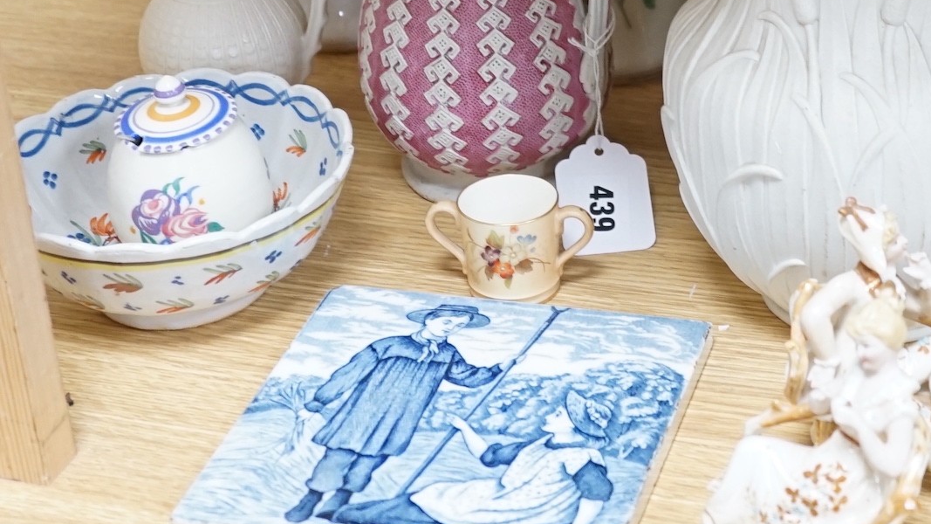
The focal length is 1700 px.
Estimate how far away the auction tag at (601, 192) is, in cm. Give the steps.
Edges: (603, 135), (603, 254)
Actual span ≈ 6.1 cm
Span in pixels = 254 - 135 = 119 px
Depth = focal length × actual span / span in pixels = 1700 × 6.1 / 119 = 87.1 cm
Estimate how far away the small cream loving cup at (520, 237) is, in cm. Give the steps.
Edges: (426, 229), (593, 229)
Actual span ≈ 7.9 cm
Span in pixels = 593 - 426 = 167 px
Depth = focal length × actual span / span in pixels = 1700 × 7.9 / 167 = 80.4 cm
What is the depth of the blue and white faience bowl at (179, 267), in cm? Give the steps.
Edges: (18, 152), (353, 152)
Actual span ≈ 16.2 cm
Span in pixels = 353 - 18 = 335 px
Depth = focal length × actual span / span in pixels = 1700 × 16.2 / 335 = 82.2 cm
